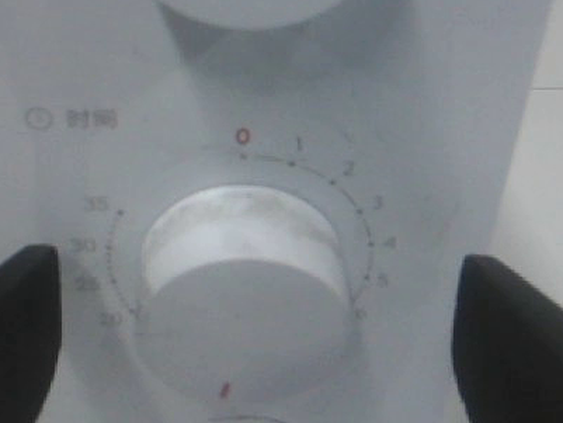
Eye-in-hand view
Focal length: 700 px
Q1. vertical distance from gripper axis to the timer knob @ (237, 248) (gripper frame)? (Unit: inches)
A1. 0.6 inches up.

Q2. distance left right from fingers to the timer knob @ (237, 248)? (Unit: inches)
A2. 0.2 inches left.

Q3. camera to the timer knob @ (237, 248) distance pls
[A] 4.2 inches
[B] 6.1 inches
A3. [A] 4.2 inches

